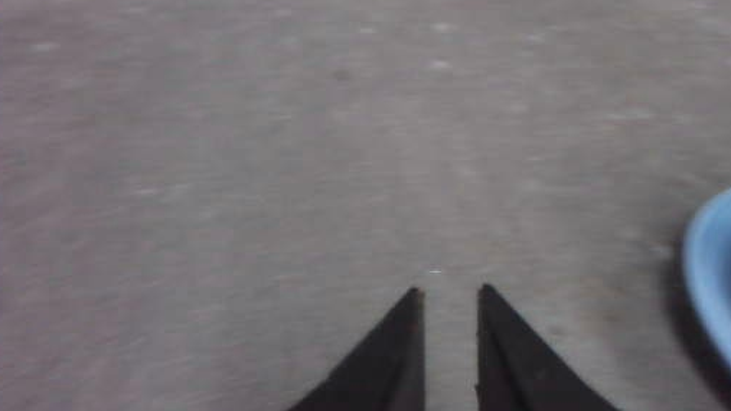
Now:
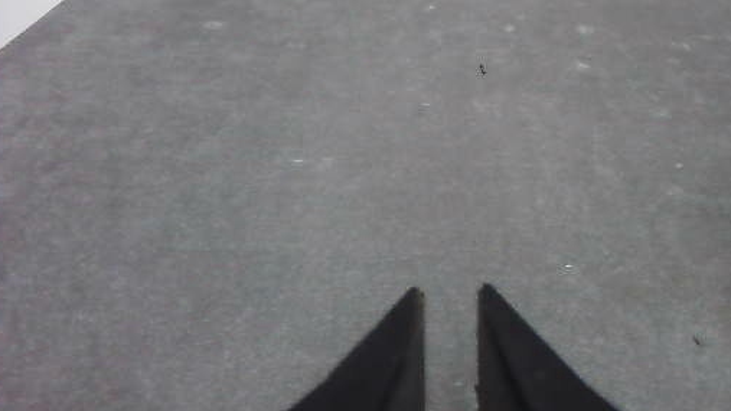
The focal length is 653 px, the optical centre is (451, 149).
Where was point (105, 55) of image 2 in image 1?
out of view
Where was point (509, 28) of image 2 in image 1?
[367, 30]
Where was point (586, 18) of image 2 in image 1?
[442, 15]
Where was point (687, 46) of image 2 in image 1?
[538, 39]
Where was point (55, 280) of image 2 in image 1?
out of view
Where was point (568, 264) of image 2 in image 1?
[434, 270]
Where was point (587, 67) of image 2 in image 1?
[445, 66]
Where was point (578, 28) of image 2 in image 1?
[435, 26]
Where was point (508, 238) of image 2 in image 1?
[374, 251]
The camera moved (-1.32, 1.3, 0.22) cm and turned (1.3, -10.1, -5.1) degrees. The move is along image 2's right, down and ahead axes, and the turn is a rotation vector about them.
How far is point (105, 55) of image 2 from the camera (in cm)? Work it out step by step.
Match in image 1: out of view, so can't triangulate
Depth: about 47.0 cm
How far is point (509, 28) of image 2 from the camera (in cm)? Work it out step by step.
Match in image 1: (367, 30)
Lens distortion: small
Corrected for the turn = (367, 30) rotated by (-1.3, 10.1, 5.1) degrees = (493, 44)
Parallax in x = 493 - 509 = -16 px
Pixels from centre = 493 - 451 = 42 px
Depth = (focal length * move right - pixels from centre * move ahead) / parallax = (653 * (-1.32) - 42 * 0.22) / (-16) = (-861.96 - 9.24) / (-16) = -871.2 / (-16) = 54.5 cm
